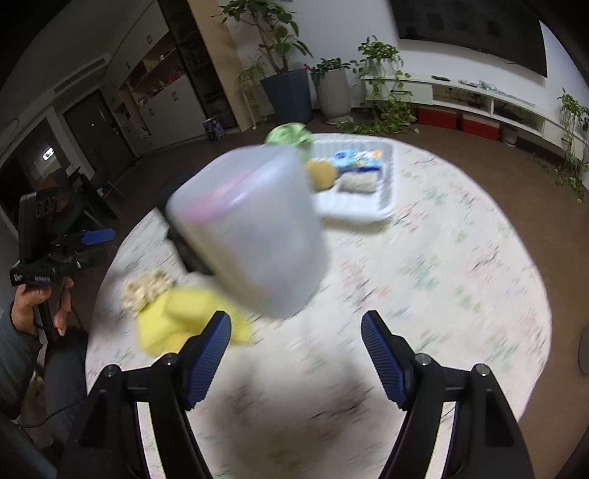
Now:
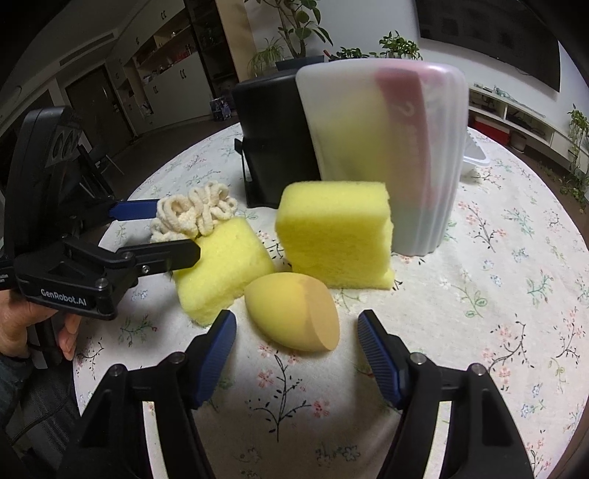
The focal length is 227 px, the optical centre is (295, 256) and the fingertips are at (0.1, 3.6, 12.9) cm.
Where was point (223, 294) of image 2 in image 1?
[160, 340]
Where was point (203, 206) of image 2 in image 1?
[147, 285]
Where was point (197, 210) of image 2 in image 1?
[144, 288]
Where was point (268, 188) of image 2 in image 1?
[194, 260]
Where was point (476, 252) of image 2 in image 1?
[338, 316]
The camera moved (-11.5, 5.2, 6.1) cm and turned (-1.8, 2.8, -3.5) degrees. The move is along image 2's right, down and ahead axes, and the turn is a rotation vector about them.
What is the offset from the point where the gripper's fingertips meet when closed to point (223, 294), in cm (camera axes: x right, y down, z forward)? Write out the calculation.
Same point in image 1: (160, 340)
Lens distortion: too large to triangulate
Depth by eye ~ 13.4 cm
Right of the camera ~ -4.4 cm
Down from the camera ~ 2.4 cm
Offset = (right, down, depth) - fingertips = (-4.4, 2.4, 13.4) - (0.1, 3.6, 12.9) = (-4.5, -1.2, 0.5) cm
Between the fingers? maybe
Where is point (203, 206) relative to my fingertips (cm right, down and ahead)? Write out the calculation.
Same point in image 1: (147, 285)
Lens distortion: too large to triangulate
Depth by eye ~ 14.9 cm
Right of the camera ~ -6.6 cm
Down from the camera ~ -3.6 cm
Offset = (right, down, depth) - fingertips = (-6.6, -3.6, 14.9) - (0.1, 3.6, 12.9) = (-6.7, -7.2, 2.0) cm
Between the fingers? no
